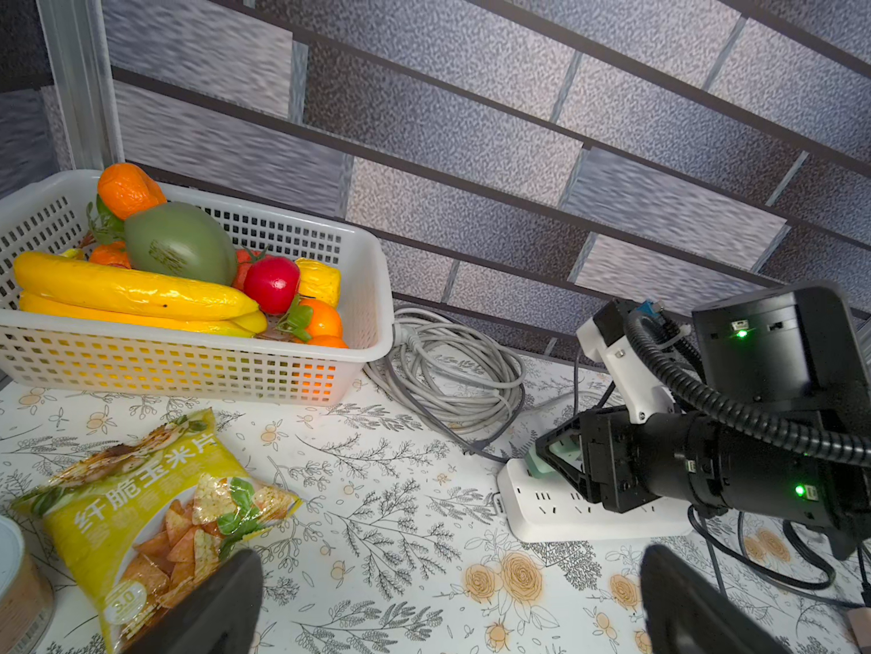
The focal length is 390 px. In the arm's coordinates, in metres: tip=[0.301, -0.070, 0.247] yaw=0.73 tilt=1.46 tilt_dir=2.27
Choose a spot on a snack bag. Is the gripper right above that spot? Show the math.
Snack bag: pixel (151, 509)
Going straight down, the gripper lands: below the image
Offset right in the image: about -0.150 m
Offset up in the image: about 0.106 m
Image right, in the arm's axes = (cos(yaw), sin(yaw)) = (cos(0.73), sin(0.73)) = (0.745, 0.667)
Image up, in the arm's axes = (-sin(yaw), cos(yaw)) = (-0.667, 0.745)
Move = offset right * image right + offset up * image up = -0.150 * (0.745, 0.667) + 0.106 * (-0.667, 0.745) = (-0.182, -0.021) m
Goal = tip + move = (0.301, -0.070) + (-0.182, -0.021) = (0.119, -0.091) m
Distance to move = sqrt((-0.182)^2 + (-0.021)^2) = 0.183 m
Lined up (within 0.02 m)? 0.183 >= 0.02, so no
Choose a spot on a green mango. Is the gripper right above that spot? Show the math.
Green mango: pixel (181, 242)
Going straight down, the gripper lands: below the image
Offset right in the image: about -0.234 m
Offset up in the image: about 0.310 m
Image right, in the arm's axes = (cos(yaw), sin(yaw)) = (cos(0.73), sin(0.73)) = (0.745, 0.667)
Image up, in the arm's axes = (-sin(yaw), cos(yaw)) = (-0.667, 0.745)
Move = offset right * image right + offset up * image up = -0.234 * (0.745, 0.667) + 0.310 * (-0.667, 0.745) = (-0.381, 0.075) m
Goal = tip + move = (0.301, -0.070) + (-0.381, 0.075) = (-0.080, 0.005) m
Distance to move = sqrt((-0.381)^2 + 0.075^2) = 0.388 m
Lined up (within 0.02 m)? 0.388 >= 0.02, so no
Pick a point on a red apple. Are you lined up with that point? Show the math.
Red apple: pixel (273, 283)
Going straight down, the gripper lands: below the image
Offset right in the image: about -0.153 m
Offset up in the image: about 0.329 m
Image right, in the arm's axes = (cos(yaw), sin(yaw)) = (cos(0.73), sin(0.73)) = (0.745, 0.667)
Image up, in the arm's axes = (-sin(yaw), cos(yaw)) = (-0.667, 0.745)
Move = offset right * image right + offset up * image up = -0.153 * (0.745, 0.667) + 0.329 * (-0.667, 0.745) = (-0.333, 0.143) m
Goal = tip + move = (0.301, -0.070) + (-0.333, 0.143) = (-0.032, 0.073) m
Distance to move = sqrt((-0.333)^2 + 0.143^2) = 0.362 m
Lined up (within 0.02 m)? 0.362 >= 0.02, so no
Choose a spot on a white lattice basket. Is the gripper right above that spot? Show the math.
White lattice basket: pixel (138, 366)
Going straight down, the gripper lands: below the image
Offset right in the image: about -0.221 m
Offset up in the image: about 0.211 m
Image right, in the arm's axes = (cos(yaw), sin(yaw)) = (cos(0.73), sin(0.73)) = (0.745, 0.667)
Image up, in the arm's axes = (-sin(yaw), cos(yaw)) = (-0.667, 0.745)
Move = offset right * image right + offset up * image up = -0.221 * (0.745, 0.667) + 0.211 * (-0.667, 0.745) = (-0.305, 0.010) m
Goal = tip + move = (0.301, -0.070) + (-0.305, 0.010) = (-0.004, -0.060) m
Distance to move = sqrt((-0.305)^2 + 0.010^2) = 0.305 m
Lined up (within 0.02 m)? 0.305 >= 0.02, so no
